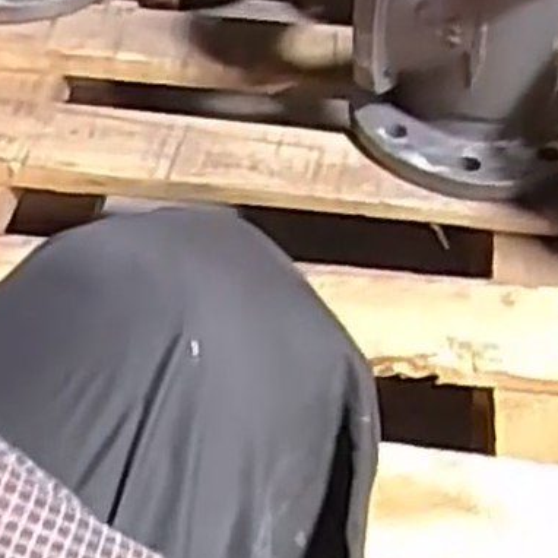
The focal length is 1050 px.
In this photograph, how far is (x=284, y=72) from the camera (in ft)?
2.754

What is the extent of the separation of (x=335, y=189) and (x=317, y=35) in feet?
0.604

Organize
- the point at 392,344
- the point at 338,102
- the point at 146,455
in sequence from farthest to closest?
1. the point at 338,102
2. the point at 392,344
3. the point at 146,455

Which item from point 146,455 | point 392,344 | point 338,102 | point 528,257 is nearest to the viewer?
point 146,455

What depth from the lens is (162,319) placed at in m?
0.282

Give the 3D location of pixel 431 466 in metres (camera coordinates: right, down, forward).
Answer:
(0.084, 0.104, 0.578)

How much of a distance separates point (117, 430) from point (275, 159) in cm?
50.4

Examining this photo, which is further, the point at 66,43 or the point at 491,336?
the point at 66,43

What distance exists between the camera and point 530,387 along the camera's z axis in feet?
2.092

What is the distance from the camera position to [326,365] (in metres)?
0.296

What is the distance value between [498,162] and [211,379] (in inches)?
19.62

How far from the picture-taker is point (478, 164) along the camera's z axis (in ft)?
2.418

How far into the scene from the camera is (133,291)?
0.942ft

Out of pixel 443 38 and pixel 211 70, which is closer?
pixel 443 38

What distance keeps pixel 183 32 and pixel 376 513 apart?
0.466 metres

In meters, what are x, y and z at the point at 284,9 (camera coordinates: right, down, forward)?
(0.005, -0.245, 0.950)

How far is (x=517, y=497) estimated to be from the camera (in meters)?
0.566

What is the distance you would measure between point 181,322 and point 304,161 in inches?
19.34

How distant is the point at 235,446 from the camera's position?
0.283 meters

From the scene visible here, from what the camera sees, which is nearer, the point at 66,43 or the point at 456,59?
the point at 456,59

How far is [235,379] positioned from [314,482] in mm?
48

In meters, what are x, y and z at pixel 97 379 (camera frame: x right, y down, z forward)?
(-0.048, 0.026, 0.277)

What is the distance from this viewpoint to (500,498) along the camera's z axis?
0.566m
